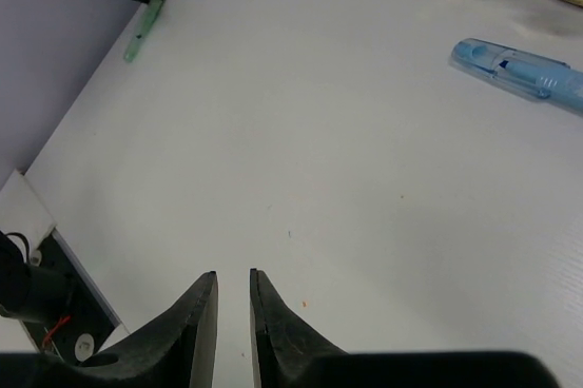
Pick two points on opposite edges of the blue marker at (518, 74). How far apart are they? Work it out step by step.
Actual span: about 2.9 cm
Opposite edges: (514, 90), (525, 52)
Span in pixels = sqrt((525 - 514)^2 + (90 - 52)^2) = 40 px
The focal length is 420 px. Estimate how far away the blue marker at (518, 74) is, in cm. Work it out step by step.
Distance = focal length * actual span / span in pixels = 420 * 2.9 / 40 = 30.4 cm
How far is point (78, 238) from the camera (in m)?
0.53
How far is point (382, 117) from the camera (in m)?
0.36
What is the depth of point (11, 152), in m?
0.66
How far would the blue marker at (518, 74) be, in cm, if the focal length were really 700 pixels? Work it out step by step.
Distance = focal length * actual span / span in pixels = 700 * 2.9 / 40 = 50.8 cm
